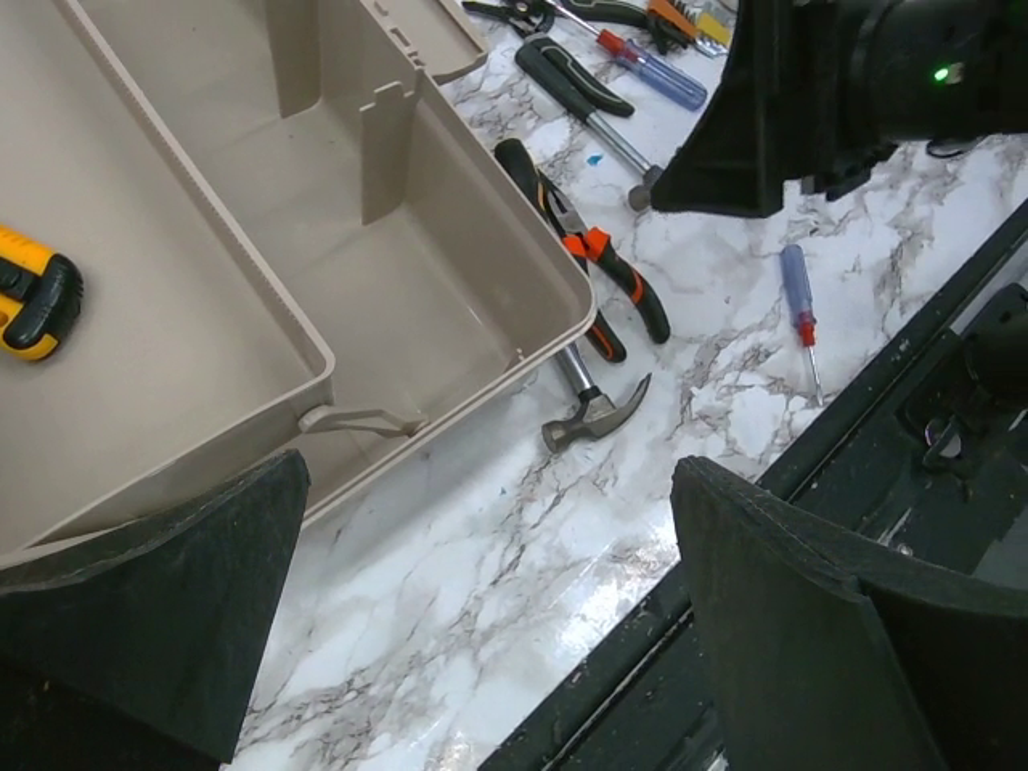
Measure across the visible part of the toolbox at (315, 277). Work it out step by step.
Physical size ~ 21.0 cm
Endpoints: (84, 277), (585, 277)
Size in pixels = 585 - 84 = 501 px
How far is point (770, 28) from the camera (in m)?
0.257
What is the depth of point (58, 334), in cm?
22.5
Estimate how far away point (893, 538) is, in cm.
43.2
